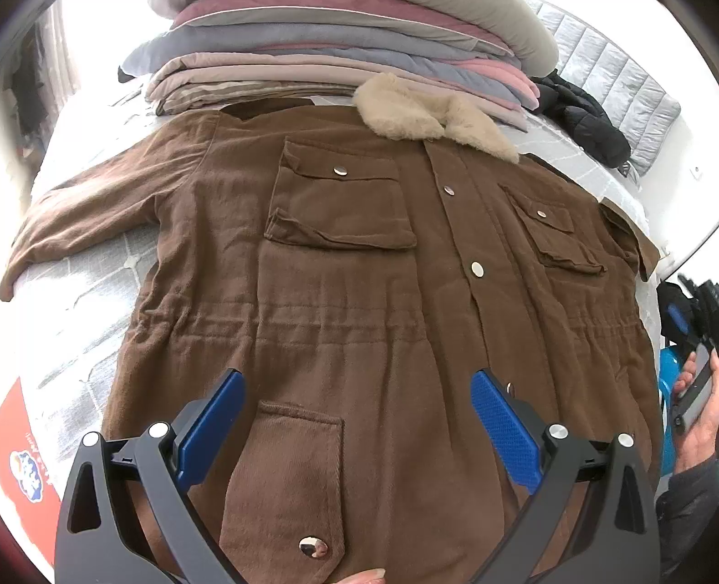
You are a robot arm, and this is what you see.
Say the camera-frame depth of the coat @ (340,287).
It's about 202 mm away.

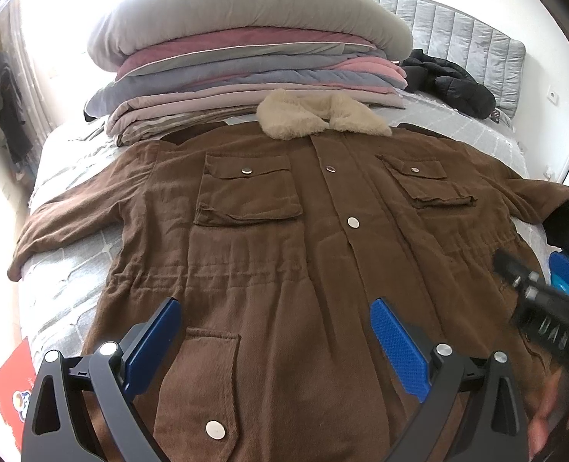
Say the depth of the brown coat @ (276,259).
It's about 230 mm away.

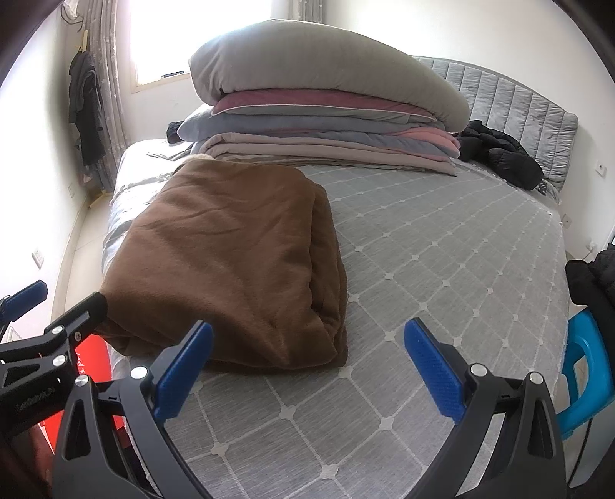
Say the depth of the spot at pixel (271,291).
It's about 167 mm away.

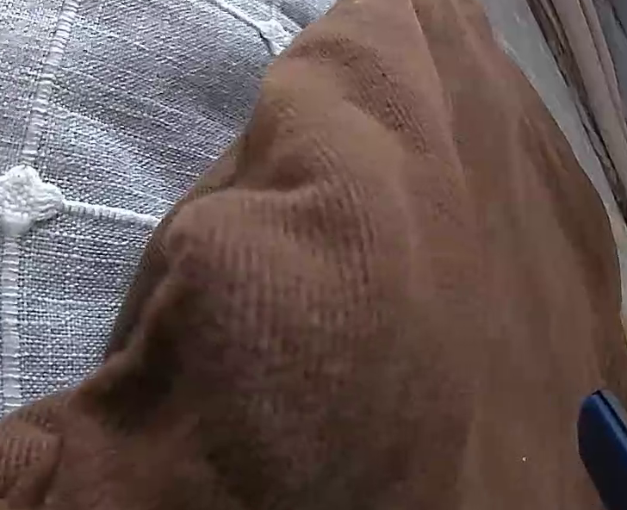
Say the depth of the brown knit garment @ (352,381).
It's about 77 mm away.

